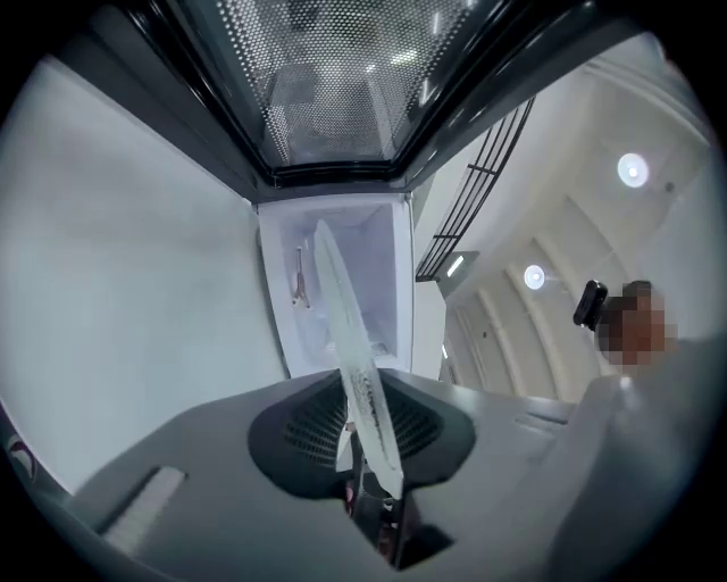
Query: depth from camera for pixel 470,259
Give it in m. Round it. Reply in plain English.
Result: Its depth is about 4.7 m.
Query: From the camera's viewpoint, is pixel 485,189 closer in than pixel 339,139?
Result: no
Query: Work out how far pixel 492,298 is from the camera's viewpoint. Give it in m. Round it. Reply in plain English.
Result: Around 5.0 m.
